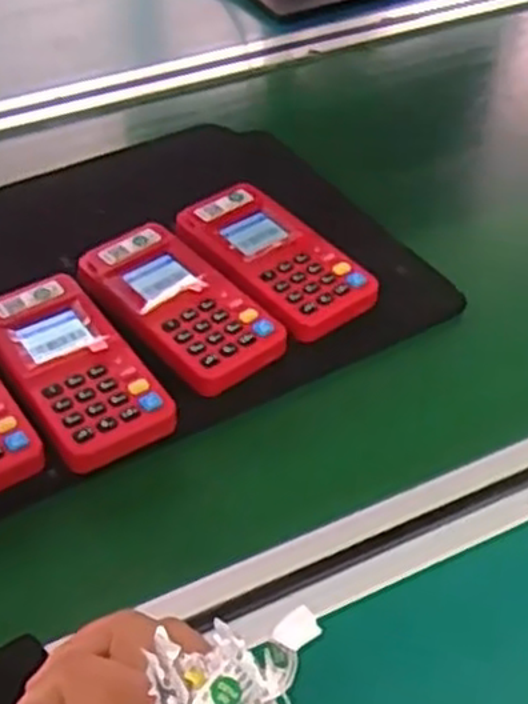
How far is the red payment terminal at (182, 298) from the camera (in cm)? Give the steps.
Endpoints: (108, 240), (253, 375)
Real span ~ 11.2 cm
Span in pixels = sqrt((253 - 108)**2 + (375 - 240)**2) = 198 px
Focal length ~ 930 px
Depth = focal length * real span / span in pixels = 930 * 11.2 / 198 = 52.6 cm
